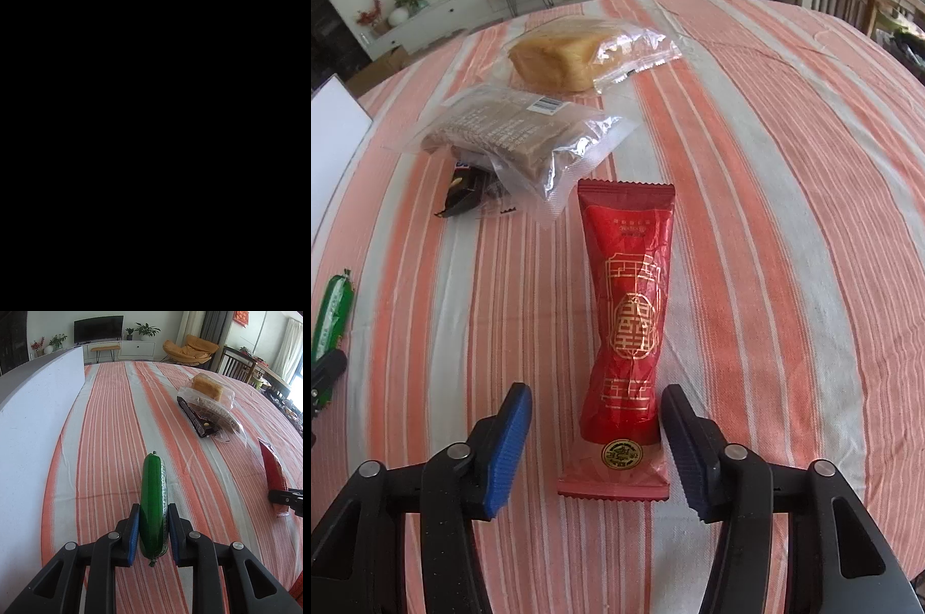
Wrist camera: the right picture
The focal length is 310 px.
Depth reading at the bagged bread loaf at (567, 60) (cm)? Tell me briefly. 16.9 centimetres.
Has the surface at (779, 301) got more than 30 centimetres of space between it and the camera? Yes or no? no
Distance of the surface at (670, 501) relative to the surface at (629, 111) (cm)? Tell me briefly. approx 23.2 centimetres
I wonder if the surface at (811, 343) is further away from the camera than the surface at (568, 182). Yes or no? no
dist the surface at (619, 274) to the bagged bread loaf at (567, 60) (cm)? Tell me briefly. Straight line: 17.9 centimetres.
Distance of the surface at (786, 428) from the lens (cm)? Tell me briefly. The camera is 11.6 centimetres from the surface at (786, 428).
Not the pixel distance, the real one: how far is the surface at (779, 301) from the surface at (568, 182) (cm)? Tell me briefly. That's roughly 12.2 centimetres.
